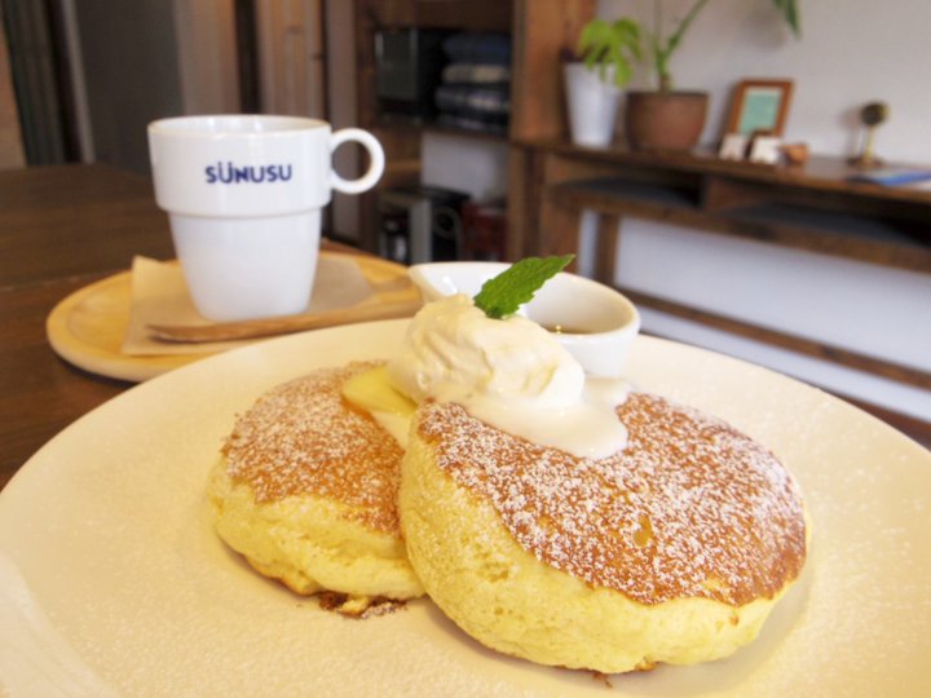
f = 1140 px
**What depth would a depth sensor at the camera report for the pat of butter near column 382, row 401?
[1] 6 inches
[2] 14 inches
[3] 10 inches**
[2] 14 inches

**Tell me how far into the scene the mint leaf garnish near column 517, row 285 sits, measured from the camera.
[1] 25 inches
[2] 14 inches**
[2] 14 inches

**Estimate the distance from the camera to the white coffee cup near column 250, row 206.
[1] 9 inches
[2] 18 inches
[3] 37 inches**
[2] 18 inches

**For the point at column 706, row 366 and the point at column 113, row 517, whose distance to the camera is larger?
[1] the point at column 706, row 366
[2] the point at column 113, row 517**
[1] the point at column 706, row 366

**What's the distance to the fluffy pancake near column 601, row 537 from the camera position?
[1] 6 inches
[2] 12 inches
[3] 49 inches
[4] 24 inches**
[2] 12 inches

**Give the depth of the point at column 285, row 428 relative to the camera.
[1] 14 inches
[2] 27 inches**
[1] 14 inches

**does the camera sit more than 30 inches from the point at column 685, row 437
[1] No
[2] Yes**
[1] No

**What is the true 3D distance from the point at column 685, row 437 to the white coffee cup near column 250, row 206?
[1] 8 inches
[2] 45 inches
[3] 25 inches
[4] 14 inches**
[1] 8 inches

